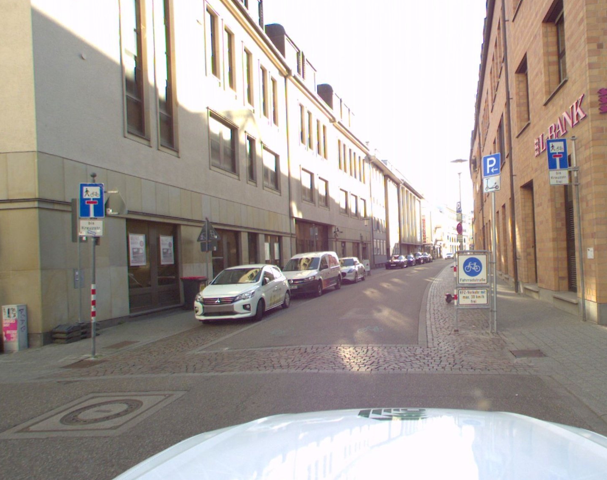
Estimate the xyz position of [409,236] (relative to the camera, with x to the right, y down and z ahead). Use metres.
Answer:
(17.46, -0.56, 64.56)

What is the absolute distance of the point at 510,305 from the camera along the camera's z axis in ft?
34.0

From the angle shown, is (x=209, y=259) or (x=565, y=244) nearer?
(x=565, y=244)

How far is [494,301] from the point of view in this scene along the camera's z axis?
11.5 metres

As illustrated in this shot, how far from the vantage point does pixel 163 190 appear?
1366cm

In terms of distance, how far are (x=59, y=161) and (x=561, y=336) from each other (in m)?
10.9

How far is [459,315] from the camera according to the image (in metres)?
9.59

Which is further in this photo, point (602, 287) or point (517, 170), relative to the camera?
point (517, 170)

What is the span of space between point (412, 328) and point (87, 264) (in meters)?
7.74

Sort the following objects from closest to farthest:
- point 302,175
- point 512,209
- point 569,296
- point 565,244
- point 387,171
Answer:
point 569,296, point 565,244, point 512,209, point 302,175, point 387,171

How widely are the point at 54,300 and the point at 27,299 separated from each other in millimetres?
432

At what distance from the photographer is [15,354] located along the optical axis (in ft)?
30.7

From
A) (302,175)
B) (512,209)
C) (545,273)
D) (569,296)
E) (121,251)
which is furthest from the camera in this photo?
(302,175)

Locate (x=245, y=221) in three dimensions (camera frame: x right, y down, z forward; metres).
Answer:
(-2.30, -0.77, 18.80)

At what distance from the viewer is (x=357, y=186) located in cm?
3867

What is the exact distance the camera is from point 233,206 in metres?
17.8

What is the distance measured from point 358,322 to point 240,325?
311cm

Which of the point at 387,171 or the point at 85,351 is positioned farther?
the point at 387,171

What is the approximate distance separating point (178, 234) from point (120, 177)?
289cm

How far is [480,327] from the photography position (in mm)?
7971

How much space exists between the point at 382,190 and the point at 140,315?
39452mm

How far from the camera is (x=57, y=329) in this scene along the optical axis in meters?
9.87

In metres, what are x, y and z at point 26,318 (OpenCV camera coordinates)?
(-5.50, 1.63, 9.78)
